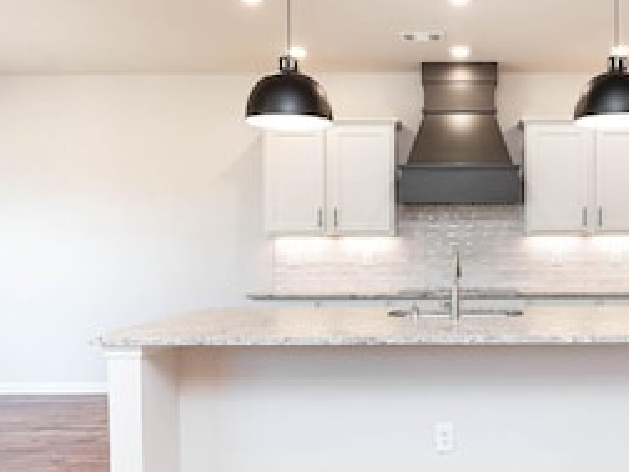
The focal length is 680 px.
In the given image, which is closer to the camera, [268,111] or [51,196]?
[268,111]

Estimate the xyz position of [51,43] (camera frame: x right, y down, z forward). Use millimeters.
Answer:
(-1691, -1276, 5263)

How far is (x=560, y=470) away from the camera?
2.75 m

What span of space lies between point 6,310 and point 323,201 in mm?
2790

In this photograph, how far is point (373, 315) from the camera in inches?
131

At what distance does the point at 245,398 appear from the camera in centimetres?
306

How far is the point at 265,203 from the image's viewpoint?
17.8 ft

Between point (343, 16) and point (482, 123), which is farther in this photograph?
point (482, 123)

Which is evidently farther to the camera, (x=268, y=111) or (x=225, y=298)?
(x=225, y=298)

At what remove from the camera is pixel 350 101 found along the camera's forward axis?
5613 mm

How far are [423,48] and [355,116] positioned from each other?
36.1 inches

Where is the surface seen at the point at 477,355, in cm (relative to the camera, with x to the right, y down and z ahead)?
(71, 52, 283)

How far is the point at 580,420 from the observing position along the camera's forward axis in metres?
2.73

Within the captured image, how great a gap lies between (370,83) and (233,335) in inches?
134

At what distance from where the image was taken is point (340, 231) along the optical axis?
5.30 m

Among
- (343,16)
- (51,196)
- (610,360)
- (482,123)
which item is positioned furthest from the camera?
(51,196)

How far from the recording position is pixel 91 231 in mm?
6081

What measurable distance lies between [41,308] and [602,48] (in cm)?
483

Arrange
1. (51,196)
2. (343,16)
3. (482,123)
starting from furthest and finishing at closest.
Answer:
(51,196) → (482,123) → (343,16)

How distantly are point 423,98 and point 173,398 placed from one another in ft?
10.9

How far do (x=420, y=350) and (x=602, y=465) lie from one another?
946mm

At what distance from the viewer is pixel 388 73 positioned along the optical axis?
18.2 feet

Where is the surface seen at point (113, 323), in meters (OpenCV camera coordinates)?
(-1.54, 0.73, 5.98)
